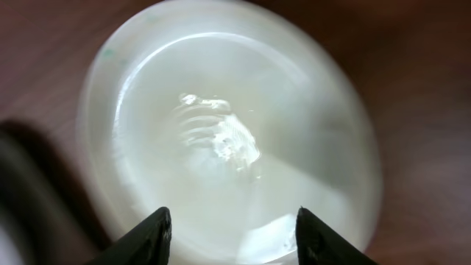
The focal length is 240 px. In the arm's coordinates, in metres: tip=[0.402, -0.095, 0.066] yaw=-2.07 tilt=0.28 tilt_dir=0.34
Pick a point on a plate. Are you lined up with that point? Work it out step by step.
Plate: at (229, 132)
Going straight down, the gripper lands at: (255, 161)
Offset right in the picture ≈ -0.018 m
Offset up in the picture ≈ 0.018 m
Picture right, in the arm's axes = (cos(yaw), sin(yaw)) = (cos(-2.07), sin(-2.07)) = (-0.479, -0.878)
Picture up, in the arm's axes = (-sin(yaw), cos(yaw)) = (0.878, -0.479)
Move = offset right · picture right + offset up · picture up = -0.018 · (-0.479, -0.878) + 0.018 · (0.878, -0.479) = (0.024, 0.007) m
Target = tip + move = (0.402, -0.095) + (0.024, 0.007) = (0.426, -0.088) m
Distance to move = √(0.024² + 0.007²) = 0.025 m
Lined up (within 0.02 m)? 0.025 ≥ 0.02, so no
